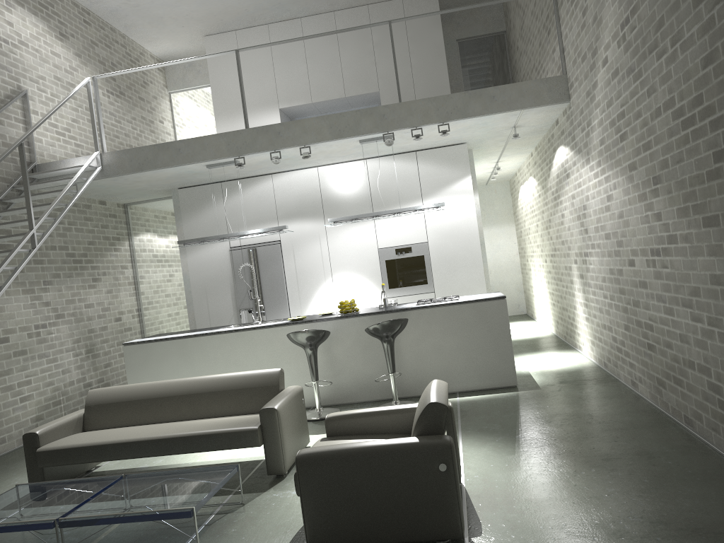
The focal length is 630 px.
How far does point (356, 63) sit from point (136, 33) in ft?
12.5

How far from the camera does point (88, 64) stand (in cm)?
946

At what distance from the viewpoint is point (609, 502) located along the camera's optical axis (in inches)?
136

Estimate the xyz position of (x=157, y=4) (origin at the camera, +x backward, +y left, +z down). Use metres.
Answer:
(-9.82, 3.20, -4.18)

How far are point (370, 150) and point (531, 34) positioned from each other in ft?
9.53

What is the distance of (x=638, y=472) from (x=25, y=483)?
412cm

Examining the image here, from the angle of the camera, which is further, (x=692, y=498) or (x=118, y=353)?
(x=118, y=353)

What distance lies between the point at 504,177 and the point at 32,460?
10.5 m

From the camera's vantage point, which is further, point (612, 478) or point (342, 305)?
point (342, 305)

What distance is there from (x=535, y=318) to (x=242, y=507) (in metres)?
9.49

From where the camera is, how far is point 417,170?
8666 mm

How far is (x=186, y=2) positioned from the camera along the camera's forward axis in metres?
9.87

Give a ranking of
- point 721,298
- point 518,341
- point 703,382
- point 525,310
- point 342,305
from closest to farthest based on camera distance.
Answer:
point 721,298, point 703,382, point 342,305, point 518,341, point 525,310

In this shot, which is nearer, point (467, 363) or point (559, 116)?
point (467, 363)

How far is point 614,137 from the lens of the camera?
5.42 metres

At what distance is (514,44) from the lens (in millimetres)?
10544

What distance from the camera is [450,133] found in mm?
7815

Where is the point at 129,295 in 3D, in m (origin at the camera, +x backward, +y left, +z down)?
(-9.74, 3.62, 0.37)

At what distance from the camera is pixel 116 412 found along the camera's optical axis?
215 inches

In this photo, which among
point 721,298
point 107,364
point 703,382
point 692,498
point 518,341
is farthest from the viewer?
point 518,341

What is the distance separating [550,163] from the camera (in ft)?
28.4

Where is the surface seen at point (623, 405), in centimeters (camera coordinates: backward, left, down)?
(-540, -225, 115)

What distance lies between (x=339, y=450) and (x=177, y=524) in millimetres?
1453
